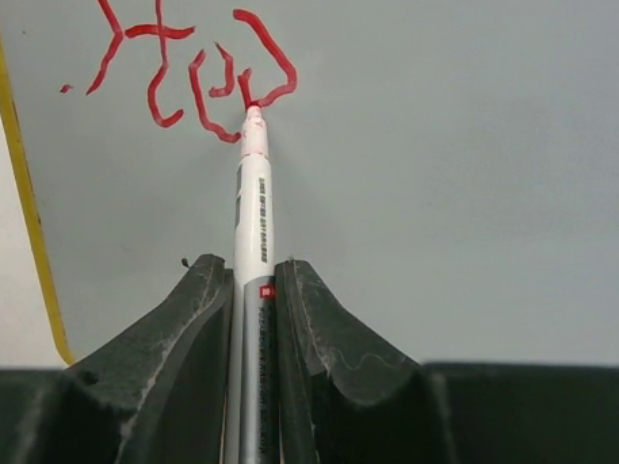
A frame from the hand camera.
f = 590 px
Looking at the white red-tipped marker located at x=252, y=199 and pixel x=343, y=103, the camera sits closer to the white red-tipped marker located at x=252, y=199.
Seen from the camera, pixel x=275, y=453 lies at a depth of 4 inches.
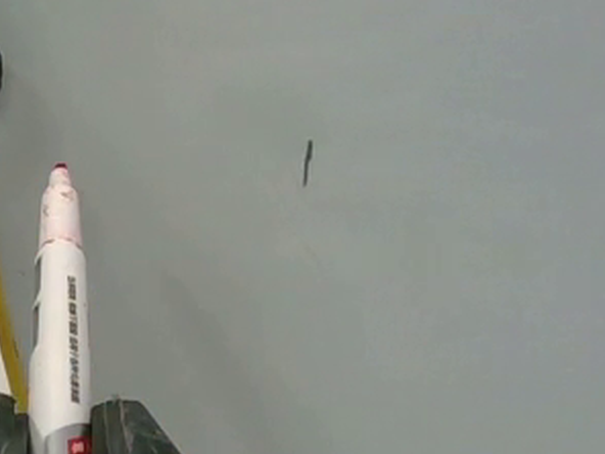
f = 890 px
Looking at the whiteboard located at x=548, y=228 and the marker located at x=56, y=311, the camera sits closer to the marker.
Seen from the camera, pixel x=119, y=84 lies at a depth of 8 inches.
